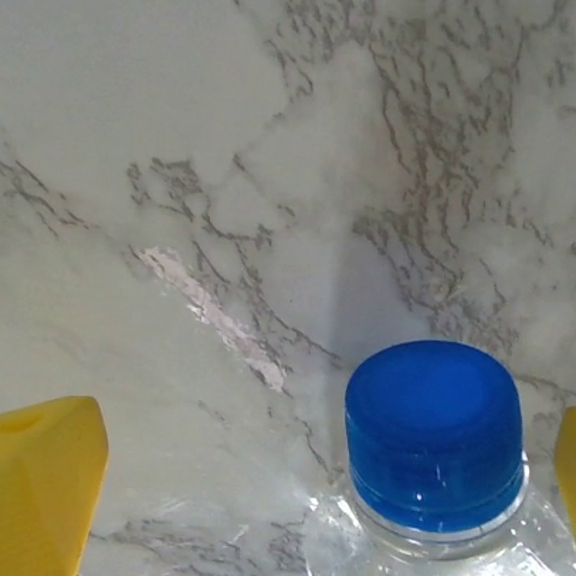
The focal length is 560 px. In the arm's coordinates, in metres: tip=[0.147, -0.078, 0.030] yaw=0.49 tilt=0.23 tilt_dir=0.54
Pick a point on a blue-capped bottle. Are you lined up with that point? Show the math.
Blue-capped bottle: pixel (436, 498)
Spot straight below the gripper: (297, 334)
Error right in the picture ≈ 0.015 m
Error up in the picture ≈ -0.006 m
Picture right, in the arm's axes = (cos(yaw), sin(yaw)) = (cos(0.49), sin(0.49)) = (0.882, 0.471)
Picture up, in the arm's axes = (-sin(yaw), cos(yaw)) = (-0.471, 0.882)
Move = error right × picture right + error up × picture up = 0.015 × (0.882, 0.471) + (-0.006) × (-0.471, 0.882) = (0.016, 0.002) m
New position = tip + move = (0.147, -0.078) + (0.016, 0.002) = (0.163, -0.076) m
Distance to move = √(0.016² + 0.002²) = 0.016 m
Lined up (within 0.02 m)? 0.016 < 0.02, so yes
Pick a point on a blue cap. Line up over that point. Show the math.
Blue cap: pixel (433, 406)
Spot straight below the gripper: (297, 334)
Error right in the picture ≈ 0.017 m
Error up in the picture ≈ 0.004 m
Picture right, in the arm's axes = (cos(yaw), sin(yaw)) = (cos(0.49), sin(0.49)) = (0.882, 0.471)
Picture up, in the arm's axes = (-sin(yaw), cos(yaw)) = (-0.471, 0.882)
Move = error right × picture right + error up × picture up = 0.017 × (0.882, 0.471) + 0.004 × (-0.471, 0.882) = (0.013, 0.012) m
New position = tip + move = (0.147, -0.078) + (0.013, 0.012) = (0.160, -0.066) m
Distance to move = √(0.013² + 0.012²) = 0.018 m
Lined up before the move (within 0.02 m)? 0.018 < 0.02, so yes
